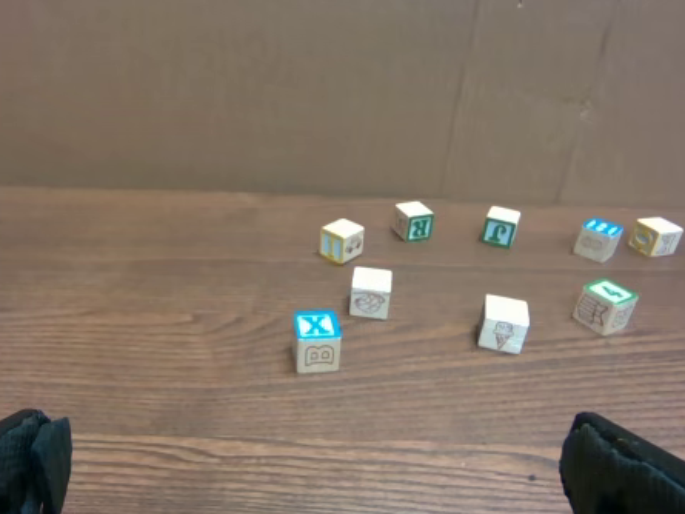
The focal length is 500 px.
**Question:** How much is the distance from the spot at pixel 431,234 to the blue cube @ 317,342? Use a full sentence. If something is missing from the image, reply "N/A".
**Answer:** The segment joining the spot at pixel 431,234 and the blue cube @ 317,342 has a length of 252 millimetres.

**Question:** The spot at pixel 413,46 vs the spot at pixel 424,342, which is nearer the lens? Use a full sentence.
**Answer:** Of the spot at pixel 413,46 and the spot at pixel 424,342, the shallower in depth is the spot at pixel 424,342.

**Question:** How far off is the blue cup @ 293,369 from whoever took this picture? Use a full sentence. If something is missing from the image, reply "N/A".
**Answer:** N/A

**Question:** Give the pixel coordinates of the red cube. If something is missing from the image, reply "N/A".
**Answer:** N/A

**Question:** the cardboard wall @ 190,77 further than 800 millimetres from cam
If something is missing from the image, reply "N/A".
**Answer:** No.

